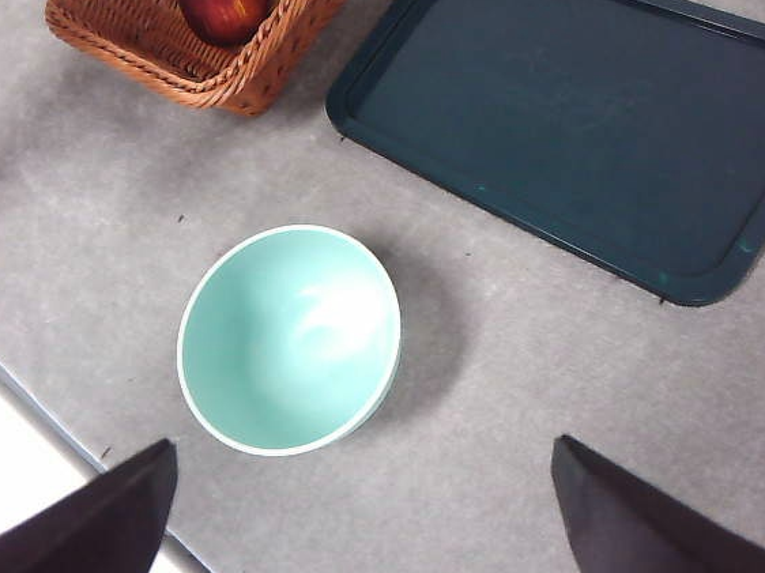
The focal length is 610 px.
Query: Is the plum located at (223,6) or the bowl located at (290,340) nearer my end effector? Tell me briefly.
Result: Nearer: the bowl
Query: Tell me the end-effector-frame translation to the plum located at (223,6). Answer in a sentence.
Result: It's 9.3 cm to the left, 11.2 cm up and 34.8 cm forward in the gripper's frame.
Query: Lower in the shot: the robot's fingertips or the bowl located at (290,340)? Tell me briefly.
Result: In the shot, the robot's fingertips appear lower than the bowl located at (290,340).
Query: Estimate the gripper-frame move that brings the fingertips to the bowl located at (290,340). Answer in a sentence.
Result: It's 4.5 cm to the left, 7.8 cm down and 23.0 cm forward.
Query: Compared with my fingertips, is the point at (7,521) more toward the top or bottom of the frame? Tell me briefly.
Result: The point at (7,521) is nearer the bottom of the frame than the fingertips.
